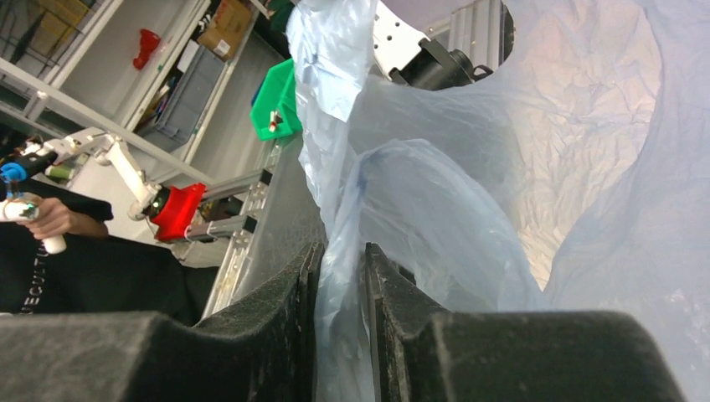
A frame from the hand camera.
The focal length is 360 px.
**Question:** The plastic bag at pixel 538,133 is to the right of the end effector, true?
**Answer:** Yes

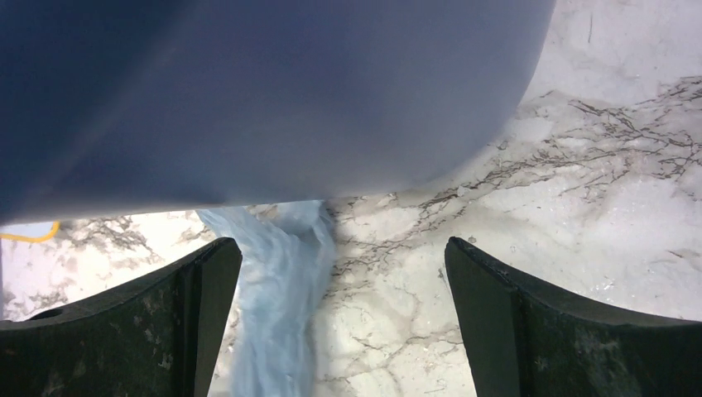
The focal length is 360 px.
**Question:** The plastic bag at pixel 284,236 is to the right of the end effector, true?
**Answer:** No

